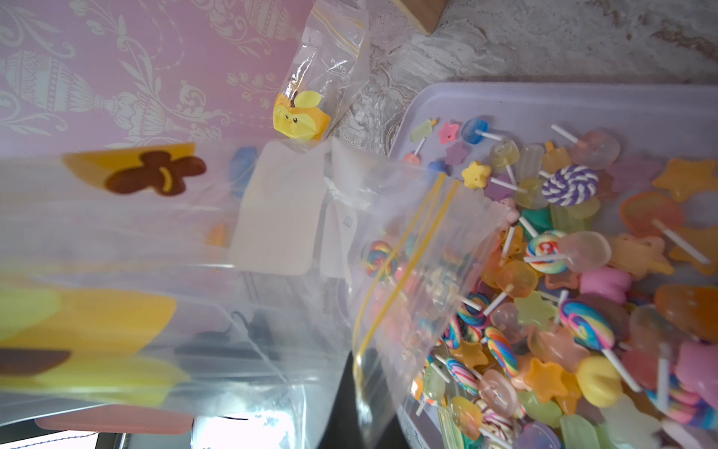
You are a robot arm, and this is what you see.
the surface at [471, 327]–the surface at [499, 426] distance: 6cm
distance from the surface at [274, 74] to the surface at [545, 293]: 64cm
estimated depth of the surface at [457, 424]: 18cm
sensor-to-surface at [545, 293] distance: 15cm
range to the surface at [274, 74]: 58cm
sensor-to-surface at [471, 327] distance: 18cm
